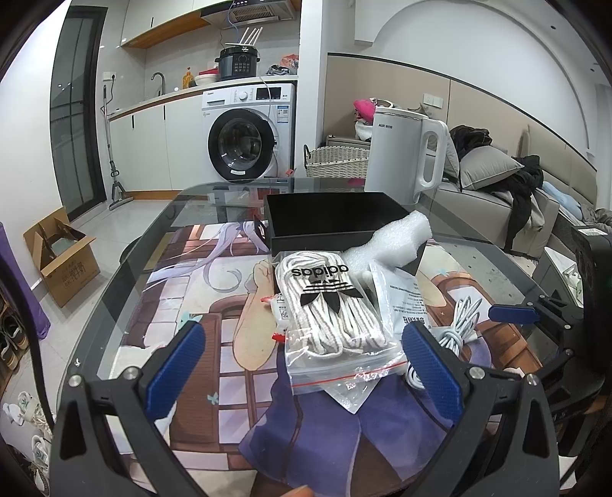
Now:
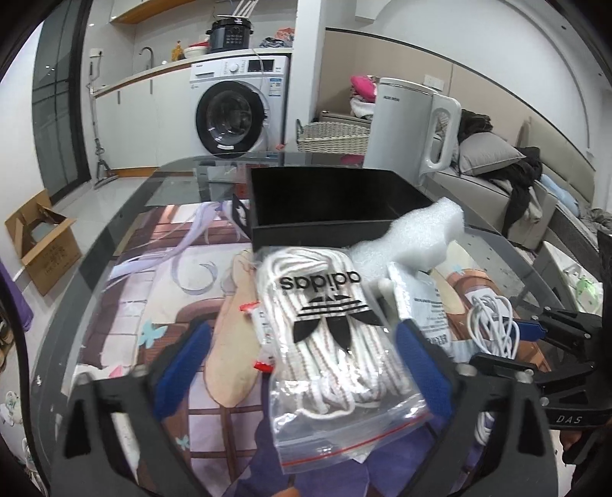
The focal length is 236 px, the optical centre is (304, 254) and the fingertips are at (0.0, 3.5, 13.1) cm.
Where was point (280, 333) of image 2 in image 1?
[292, 302]
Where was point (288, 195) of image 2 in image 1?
[297, 215]
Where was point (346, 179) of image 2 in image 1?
[342, 201]
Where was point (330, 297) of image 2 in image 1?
[326, 280]
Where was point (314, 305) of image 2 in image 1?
[315, 284]
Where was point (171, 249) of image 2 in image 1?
[202, 259]
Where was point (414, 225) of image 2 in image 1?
[390, 233]
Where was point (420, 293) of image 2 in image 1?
[397, 283]
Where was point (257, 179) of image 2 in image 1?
[272, 203]
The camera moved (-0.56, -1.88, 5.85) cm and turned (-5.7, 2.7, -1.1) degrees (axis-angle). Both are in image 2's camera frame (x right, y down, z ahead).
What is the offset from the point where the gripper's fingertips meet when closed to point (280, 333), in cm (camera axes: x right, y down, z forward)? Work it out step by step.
Match in image 1: (292, 302)
Lens distortion: small
Corrected for the turn = (292, 302) rotated by (5.7, -2.7, 1.1) degrees = (280, 278)
Parallax in y = 278 - 333 = -55 px
Pixels from centre = 278 - 254 = 24 px
Depth = (focal length · move down - pixels from centre · move ahead) / parallax = (236 · (-1.88) - 24 · 5.85) / (-55) = (-443.68 - 140.4) / (-55) = -584.08 / (-55) = 10.6 cm
Right of the camera ≈ -1.2 cm
Down from the camera ≈ 3.7 cm
From the fingertips = (right, down, depth) - fingertips = (-1.2, 3.7, 10.6) - (0.0, 3.5, 13.1) = (-1.2, 0.2, -2.5) cm
Between the fingers? yes
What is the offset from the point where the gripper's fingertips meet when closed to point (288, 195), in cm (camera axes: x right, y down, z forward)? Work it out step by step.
Match in image 1: (297, 215)
Lens distortion: small
Corrected for the turn = (297, 215) rotated by (5.7, -2.7, 1.1) degrees = (287, 190)
Parallax in y = 190 - 195 = -5 px, too small to triangulate
Estimated depth ≈ 25.3 cm
Right of the camera ≈ -1.7 cm
Down from the camera ≈ -6.5 cm
From the fingertips = (right, down, depth) - fingertips = (-1.7, -6.5, 25.3) - (0.0, 3.5, 13.1) = (-1.7, -10.0, 12.2) cm
Between the fingers? no
